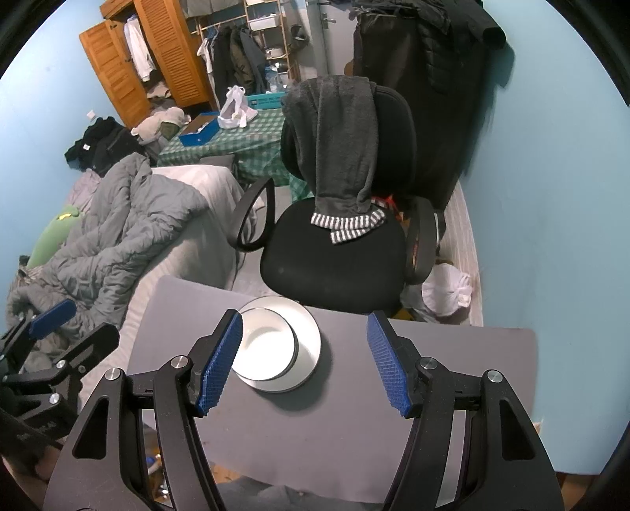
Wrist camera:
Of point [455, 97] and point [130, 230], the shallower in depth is point [455, 97].
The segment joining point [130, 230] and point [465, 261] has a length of 57.2 in.
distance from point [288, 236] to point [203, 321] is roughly 17.0 in
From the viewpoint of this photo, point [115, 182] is 41.5 in away.
